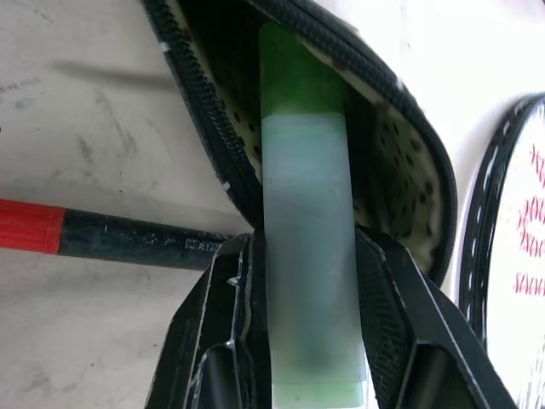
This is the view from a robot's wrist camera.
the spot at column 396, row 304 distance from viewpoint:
0.063m
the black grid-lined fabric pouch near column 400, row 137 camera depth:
0.088m
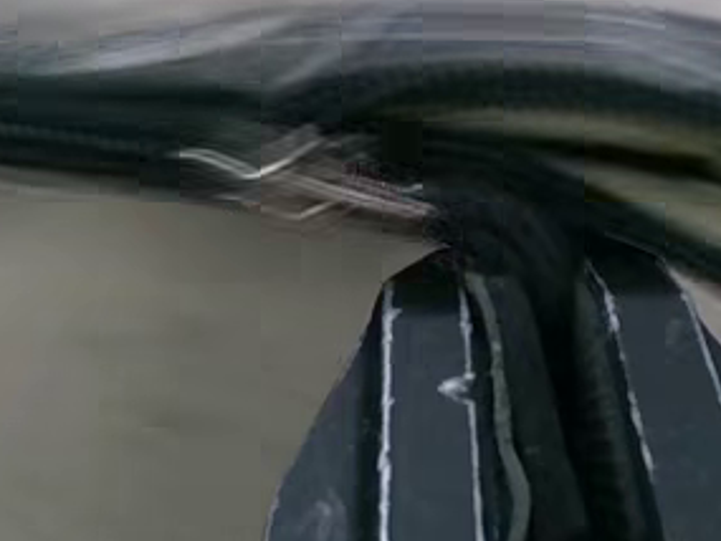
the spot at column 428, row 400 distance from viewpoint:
0.068m
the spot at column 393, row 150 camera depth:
0.087m
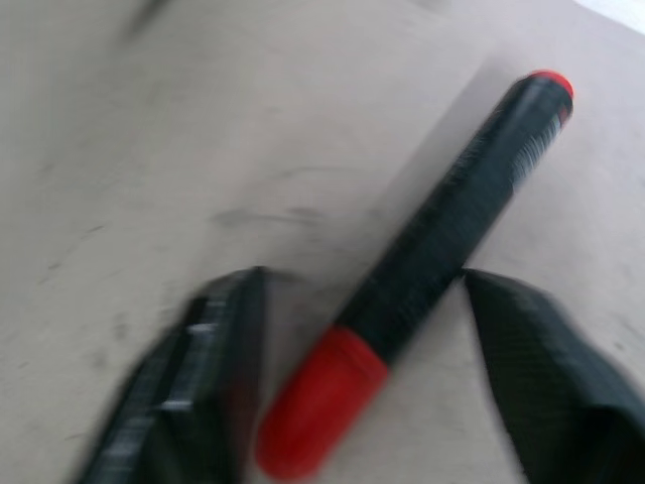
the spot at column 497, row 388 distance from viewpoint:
0.079m
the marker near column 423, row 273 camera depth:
0.094m
